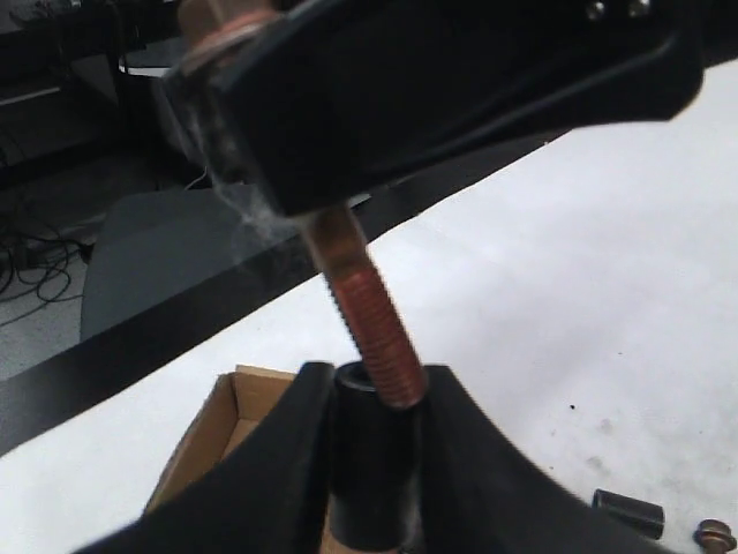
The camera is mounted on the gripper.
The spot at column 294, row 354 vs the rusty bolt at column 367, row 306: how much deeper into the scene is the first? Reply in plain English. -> Just about 30.6 cm.
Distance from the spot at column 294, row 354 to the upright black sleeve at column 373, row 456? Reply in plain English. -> ~30.1 cm
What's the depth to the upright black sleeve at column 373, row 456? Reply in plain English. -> 10.4 cm.
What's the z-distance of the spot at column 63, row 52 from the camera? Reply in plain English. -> Roughly 97.7 cm.
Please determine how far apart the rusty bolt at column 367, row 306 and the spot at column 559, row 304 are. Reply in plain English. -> My estimate is 37.6 cm.
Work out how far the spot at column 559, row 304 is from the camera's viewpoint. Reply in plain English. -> Looks like 43.8 cm.
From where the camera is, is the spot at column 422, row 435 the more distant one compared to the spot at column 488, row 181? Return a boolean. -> false
